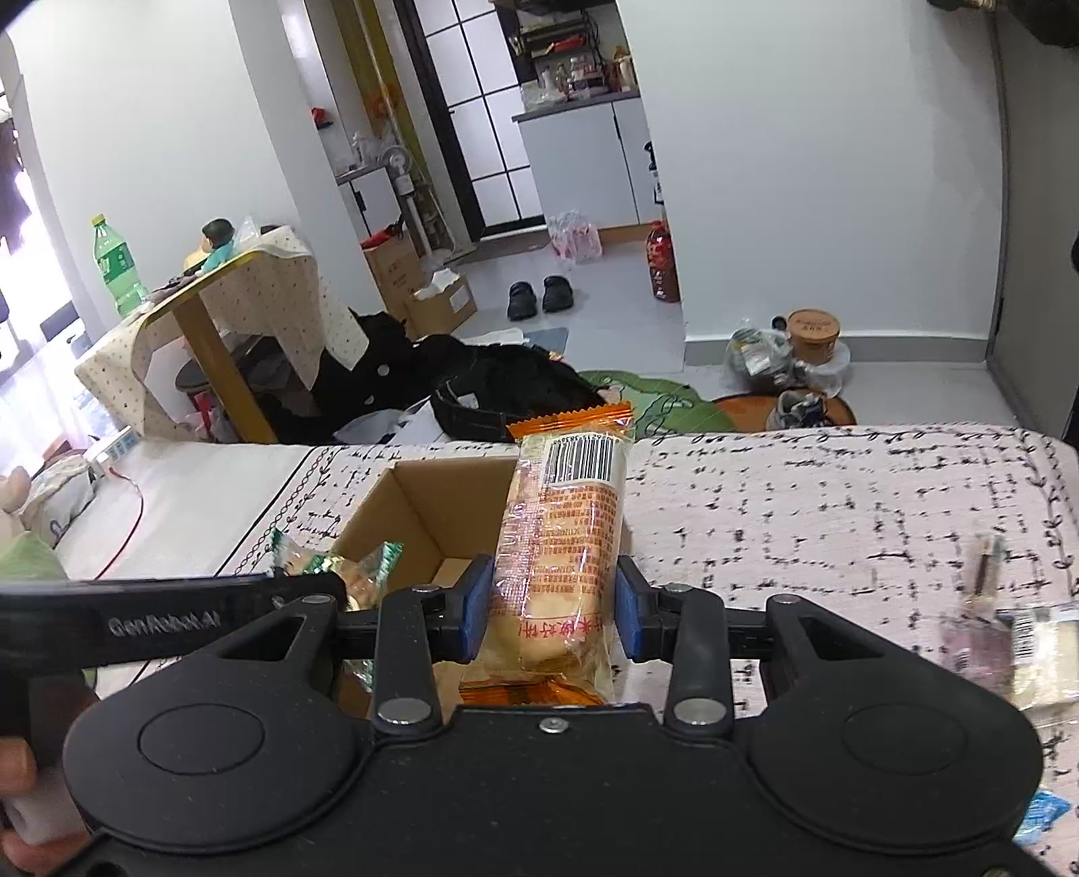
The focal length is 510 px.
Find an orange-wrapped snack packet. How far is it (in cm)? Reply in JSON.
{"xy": [552, 598], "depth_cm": 12.0}
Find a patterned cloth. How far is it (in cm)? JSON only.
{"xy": [278, 297], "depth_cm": 107.5}
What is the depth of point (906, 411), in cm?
98.3
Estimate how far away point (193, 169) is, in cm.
122.0
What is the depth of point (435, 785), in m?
0.044
